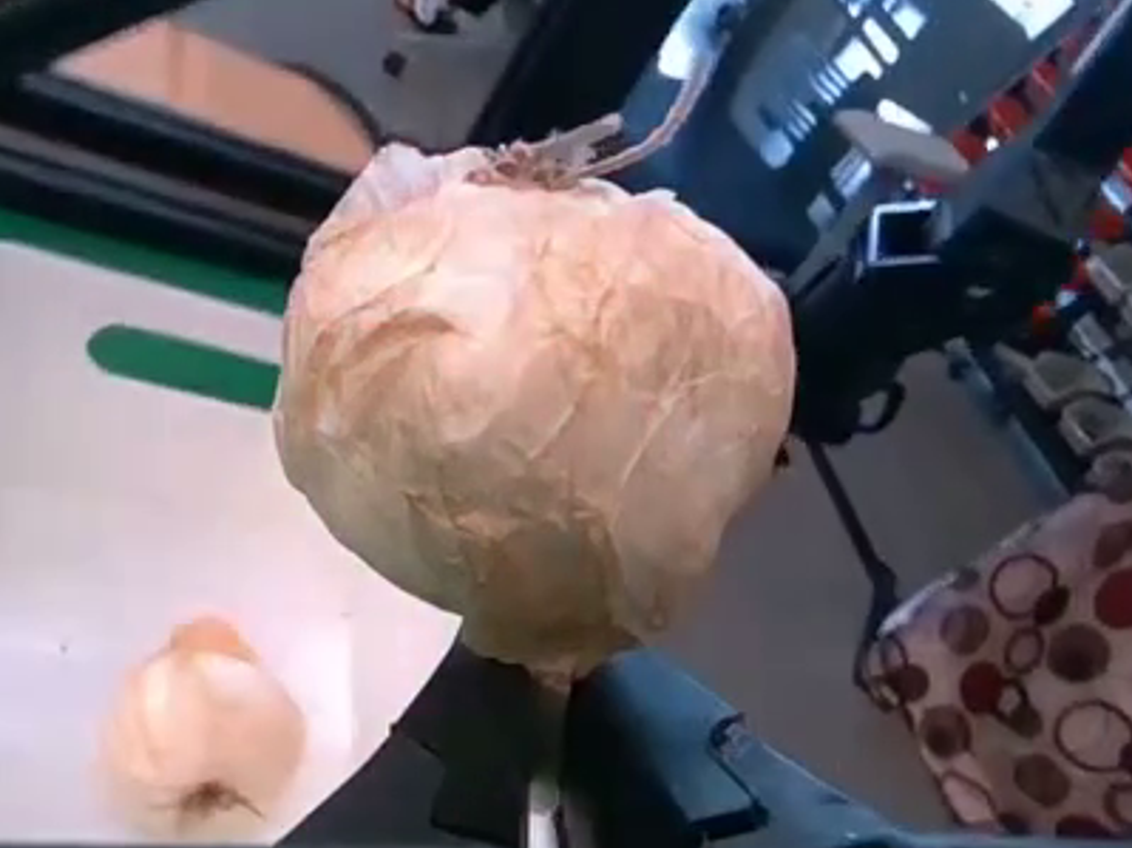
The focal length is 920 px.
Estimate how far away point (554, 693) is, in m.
0.09
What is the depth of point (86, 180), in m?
0.34
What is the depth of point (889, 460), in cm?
258.1
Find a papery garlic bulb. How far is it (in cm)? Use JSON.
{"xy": [534, 415], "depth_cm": 7.5}
